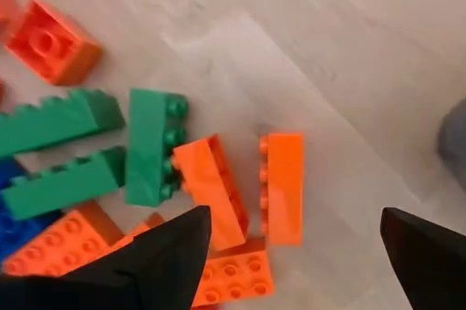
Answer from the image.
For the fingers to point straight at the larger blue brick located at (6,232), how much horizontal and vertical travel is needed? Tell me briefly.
Go 16.5 cm to the left and 4.0 cm down.
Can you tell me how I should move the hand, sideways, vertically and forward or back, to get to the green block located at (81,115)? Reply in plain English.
To get to the green block located at (81,115): 10.8 cm to the left, 2.8 cm up and 5.2 cm forward.
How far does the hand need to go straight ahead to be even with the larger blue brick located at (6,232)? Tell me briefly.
4.9 cm more.
